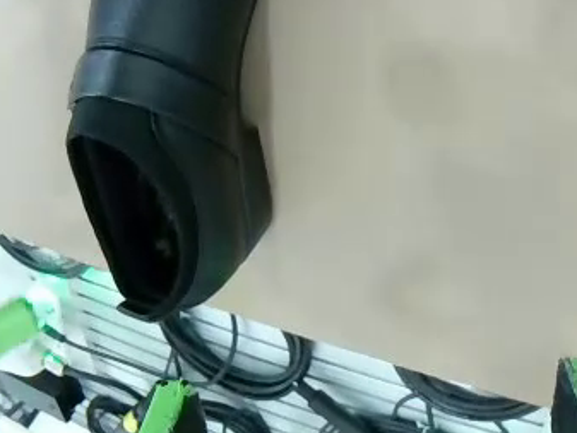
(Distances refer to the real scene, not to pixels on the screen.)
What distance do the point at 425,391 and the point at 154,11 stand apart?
451 mm

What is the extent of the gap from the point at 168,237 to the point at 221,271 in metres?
0.034

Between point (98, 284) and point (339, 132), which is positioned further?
point (98, 284)

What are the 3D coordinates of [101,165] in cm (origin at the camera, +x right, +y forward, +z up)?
(-9.0, 29.1, 2.5)

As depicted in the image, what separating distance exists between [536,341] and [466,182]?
10.5cm

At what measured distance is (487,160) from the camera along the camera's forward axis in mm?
285

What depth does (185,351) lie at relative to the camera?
2.296 feet

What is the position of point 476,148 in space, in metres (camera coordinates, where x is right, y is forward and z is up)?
(0.089, 0.285, 0.033)

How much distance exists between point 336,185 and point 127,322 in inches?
19.94

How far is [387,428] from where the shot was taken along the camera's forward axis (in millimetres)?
637

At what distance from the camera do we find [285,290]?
0.393 metres

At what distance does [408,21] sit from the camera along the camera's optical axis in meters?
0.269

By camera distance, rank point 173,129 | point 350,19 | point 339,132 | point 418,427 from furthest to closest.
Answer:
point 418,427 → point 339,132 → point 350,19 → point 173,129

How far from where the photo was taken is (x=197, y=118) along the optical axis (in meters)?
0.265

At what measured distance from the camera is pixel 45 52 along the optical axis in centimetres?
38.6

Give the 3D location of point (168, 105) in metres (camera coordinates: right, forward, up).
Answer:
(-0.051, 0.255, 0.046)

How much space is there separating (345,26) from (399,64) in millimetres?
32

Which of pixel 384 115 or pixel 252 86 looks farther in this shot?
pixel 252 86

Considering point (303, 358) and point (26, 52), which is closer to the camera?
point (26, 52)

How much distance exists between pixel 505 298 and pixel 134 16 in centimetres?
23.5

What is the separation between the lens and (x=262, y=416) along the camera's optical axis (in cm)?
74.2

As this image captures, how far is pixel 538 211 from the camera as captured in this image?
285mm

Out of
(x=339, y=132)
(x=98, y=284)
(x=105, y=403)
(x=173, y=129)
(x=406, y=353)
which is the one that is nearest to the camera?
(x=173, y=129)
